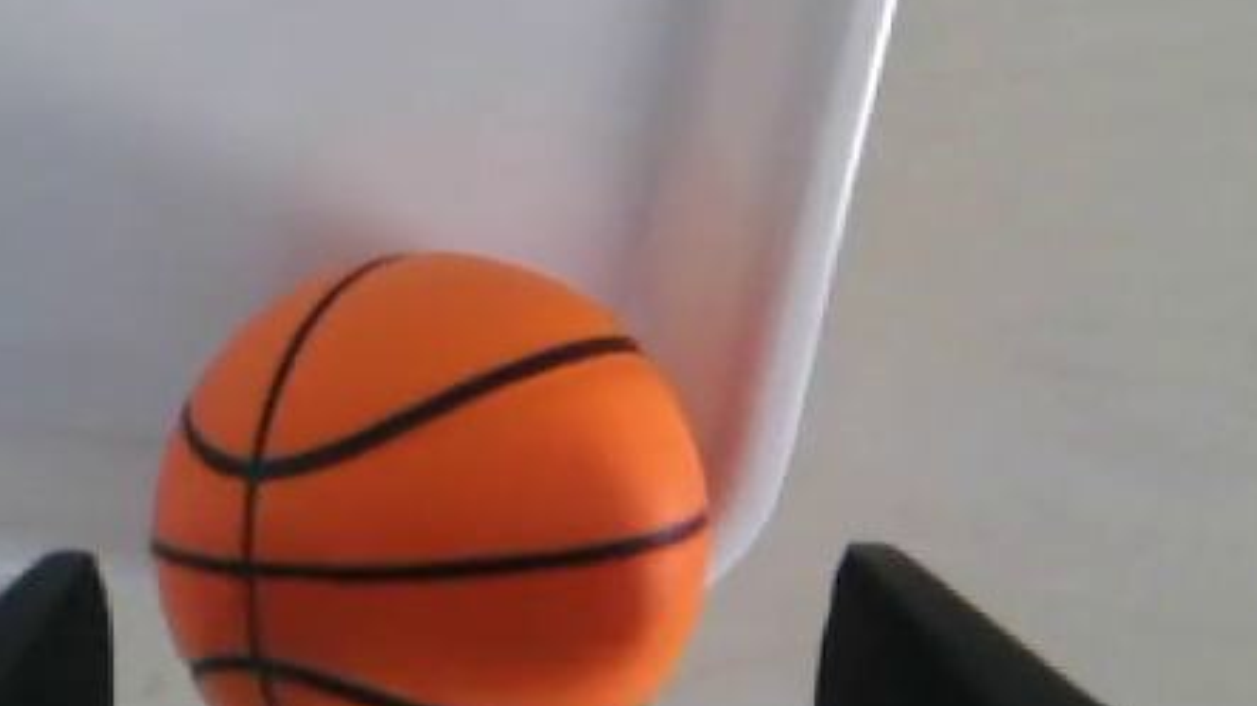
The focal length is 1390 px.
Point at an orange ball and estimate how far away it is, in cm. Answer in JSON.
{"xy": [435, 531], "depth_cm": 12.7}
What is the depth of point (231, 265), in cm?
17.8
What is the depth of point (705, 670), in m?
0.196
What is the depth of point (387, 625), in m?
0.127
